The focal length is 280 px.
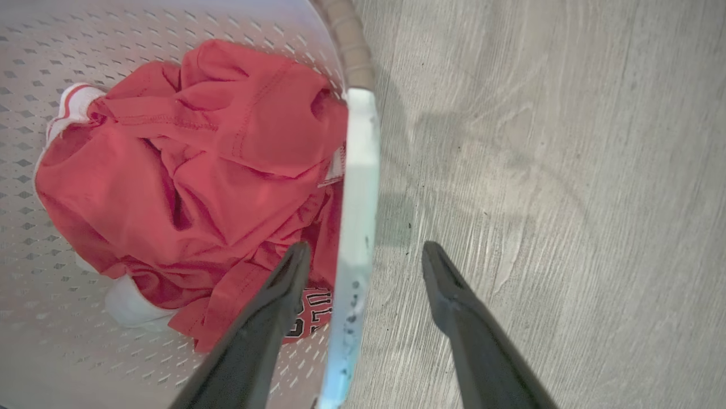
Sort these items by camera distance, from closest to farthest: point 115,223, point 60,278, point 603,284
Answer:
point 115,223
point 60,278
point 603,284

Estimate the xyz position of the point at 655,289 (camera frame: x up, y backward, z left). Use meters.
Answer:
(-0.078, -0.243, -0.272)

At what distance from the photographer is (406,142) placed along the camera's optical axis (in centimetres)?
25.8

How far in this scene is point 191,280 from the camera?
0.662ft

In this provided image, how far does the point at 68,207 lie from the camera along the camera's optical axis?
186 millimetres

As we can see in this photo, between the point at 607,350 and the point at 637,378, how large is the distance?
0.137 feet

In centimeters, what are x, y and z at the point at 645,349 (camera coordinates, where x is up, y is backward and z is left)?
(-13.6, -24.7, -26.9)

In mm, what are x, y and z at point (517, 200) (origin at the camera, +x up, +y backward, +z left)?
(4, -251, -143)

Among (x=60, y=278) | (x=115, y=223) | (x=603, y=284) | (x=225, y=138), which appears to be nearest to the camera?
(x=225, y=138)

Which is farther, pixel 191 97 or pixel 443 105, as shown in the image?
pixel 443 105

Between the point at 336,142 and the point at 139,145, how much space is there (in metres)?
0.130

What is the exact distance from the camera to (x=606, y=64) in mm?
235

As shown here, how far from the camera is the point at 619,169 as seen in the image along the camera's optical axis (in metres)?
0.240

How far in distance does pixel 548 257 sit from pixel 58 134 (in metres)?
0.412

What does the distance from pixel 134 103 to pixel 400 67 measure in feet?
0.675

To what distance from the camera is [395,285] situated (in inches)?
10.54

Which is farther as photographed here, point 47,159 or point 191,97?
point 47,159

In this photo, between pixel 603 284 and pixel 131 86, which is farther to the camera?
pixel 603 284

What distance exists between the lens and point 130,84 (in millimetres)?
183

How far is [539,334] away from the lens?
25.6 centimetres

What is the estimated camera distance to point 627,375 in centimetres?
24.9

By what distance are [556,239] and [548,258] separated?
19 mm

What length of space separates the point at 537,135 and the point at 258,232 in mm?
246
